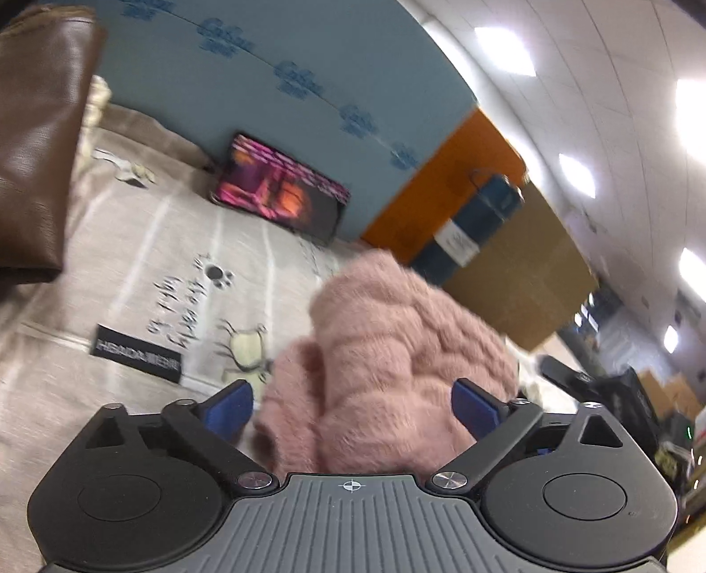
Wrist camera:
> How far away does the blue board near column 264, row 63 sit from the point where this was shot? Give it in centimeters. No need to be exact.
about 25 centimeters
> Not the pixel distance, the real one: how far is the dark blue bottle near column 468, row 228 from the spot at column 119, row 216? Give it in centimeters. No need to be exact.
about 43 centimeters
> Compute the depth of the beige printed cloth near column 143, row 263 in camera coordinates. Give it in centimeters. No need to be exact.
about 16 centimeters
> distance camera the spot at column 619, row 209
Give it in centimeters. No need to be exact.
about 333 centimeters
